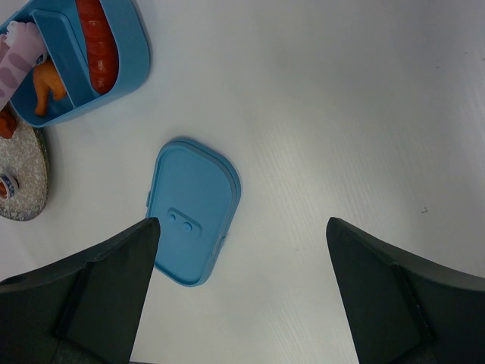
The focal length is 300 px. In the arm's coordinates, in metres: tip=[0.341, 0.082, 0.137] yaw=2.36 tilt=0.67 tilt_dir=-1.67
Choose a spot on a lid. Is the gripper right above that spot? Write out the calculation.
Lid: at (192, 220)
Going straight down, the gripper lands at: (308, 160)
Offset right in the image ≈ -0.121 m
Offset up in the image ≈ -0.081 m
Image right, in the arm's axes = (cos(yaw), sin(yaw)) = (cos(2.36), sin(2.36)) = (-0.710, 0.704)
Image up, in the arm's axes = (-sin(yaw), cos(yaw)) = (-0.704, -0.710)
Move = offset right × image right + offset up × image up = -0.121 × (-0.710, 0.704) + (-0.081) × (-0.704, -0.710) = (0.143, -0.028) m
Target = tip + move = (0.341, 0.082) + (0.143, -0.028) = (0.484, 0.054) m
Length of the move = √(0.143² + (-0.028)²) = 0.146 m
Lined up (within 0.02 m)? 0.146 ≥ 0.02, so no
